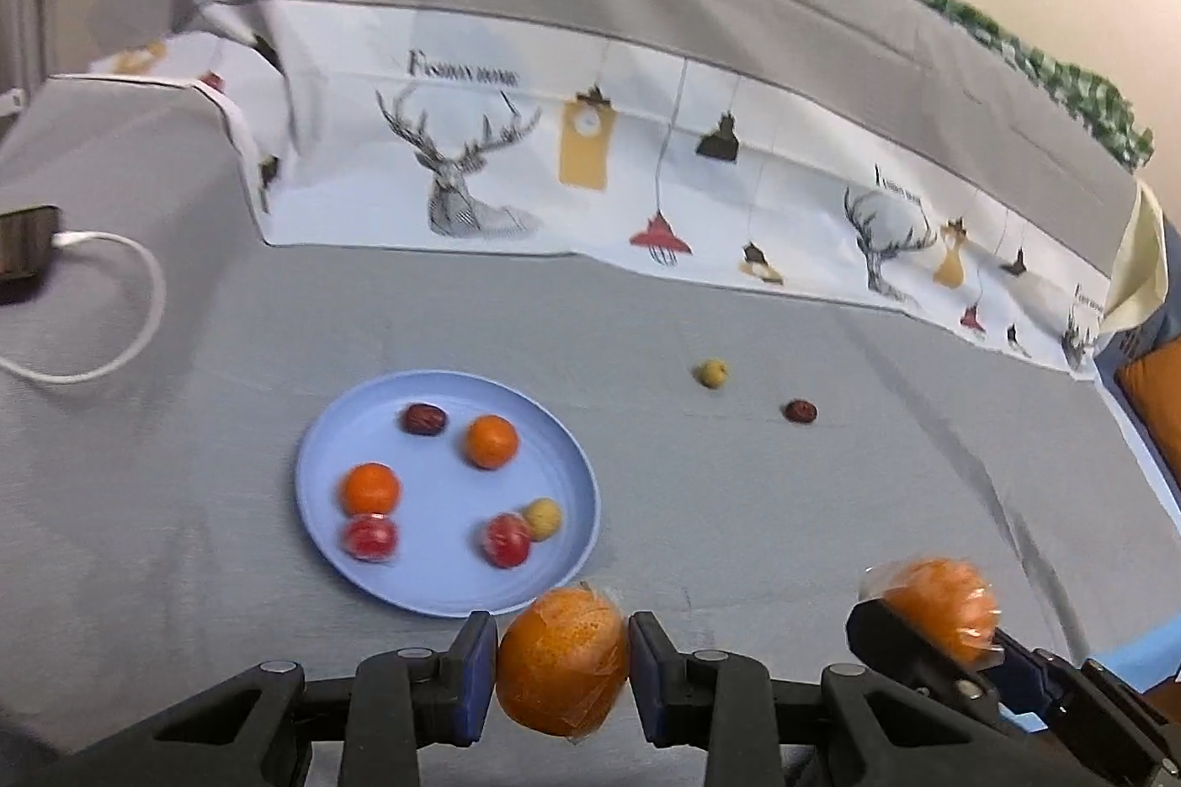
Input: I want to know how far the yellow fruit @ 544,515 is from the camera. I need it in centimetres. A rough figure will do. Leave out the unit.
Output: 41
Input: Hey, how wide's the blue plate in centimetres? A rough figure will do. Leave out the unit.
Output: 20
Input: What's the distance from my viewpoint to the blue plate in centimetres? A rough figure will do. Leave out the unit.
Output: 38
